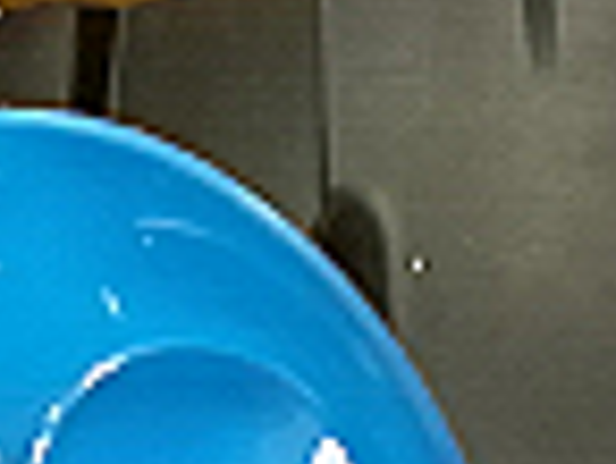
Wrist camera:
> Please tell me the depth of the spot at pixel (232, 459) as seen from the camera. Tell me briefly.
17.5 centimetres or so.
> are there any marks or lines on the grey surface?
yes, there's a thin dark line running down it, plus a few darker patches and a tiny bright speck.
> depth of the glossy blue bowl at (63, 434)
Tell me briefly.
Close to 18.8 centimetres.
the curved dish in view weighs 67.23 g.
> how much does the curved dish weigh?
67.23 g
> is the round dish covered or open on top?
open, no cover in view
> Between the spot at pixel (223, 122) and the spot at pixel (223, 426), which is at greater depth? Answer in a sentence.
The farther one is the spot at pixel (223, 122).
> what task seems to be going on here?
can't tell, maybe handling some dishware
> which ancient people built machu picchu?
the inca built machu picchu in the 15th century.
